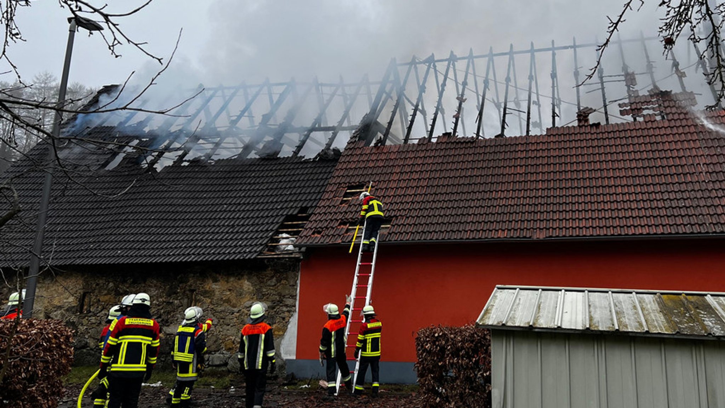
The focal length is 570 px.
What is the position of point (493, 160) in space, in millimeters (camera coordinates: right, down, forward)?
(2662, -873, 11516)

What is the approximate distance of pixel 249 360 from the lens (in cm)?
749

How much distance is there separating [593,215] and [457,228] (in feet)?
7.39

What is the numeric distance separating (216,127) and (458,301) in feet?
31.6

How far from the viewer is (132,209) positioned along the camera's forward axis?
13.0 m

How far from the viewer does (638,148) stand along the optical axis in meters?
10.8

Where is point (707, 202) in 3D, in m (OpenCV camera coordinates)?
(5.58, -0.03, 9.17)

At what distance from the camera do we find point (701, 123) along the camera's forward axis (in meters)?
11.0

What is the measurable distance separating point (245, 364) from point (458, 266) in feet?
13.7

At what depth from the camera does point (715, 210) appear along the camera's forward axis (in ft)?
29.3

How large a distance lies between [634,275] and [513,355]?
19.0 ft

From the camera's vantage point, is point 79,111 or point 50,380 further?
point 50,380

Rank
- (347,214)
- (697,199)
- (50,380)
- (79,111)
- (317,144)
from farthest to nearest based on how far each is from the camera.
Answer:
(317,144), (347,214), (697,199), (50,380), (79,111)

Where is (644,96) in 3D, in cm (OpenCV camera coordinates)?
(618, -236, 1245)

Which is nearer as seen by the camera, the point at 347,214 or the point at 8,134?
the point at 8,134

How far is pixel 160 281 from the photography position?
11.4m

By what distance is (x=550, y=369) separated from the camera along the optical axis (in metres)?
4.23

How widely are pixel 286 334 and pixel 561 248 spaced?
5113 millimetres

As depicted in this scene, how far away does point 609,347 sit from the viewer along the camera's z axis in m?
4.17

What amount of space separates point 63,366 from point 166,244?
191 inches

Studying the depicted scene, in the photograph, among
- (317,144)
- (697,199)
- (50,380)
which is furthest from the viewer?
(317,144)

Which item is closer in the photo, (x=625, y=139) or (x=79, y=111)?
(x=79, y=111)

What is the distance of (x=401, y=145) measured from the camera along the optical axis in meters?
12.9
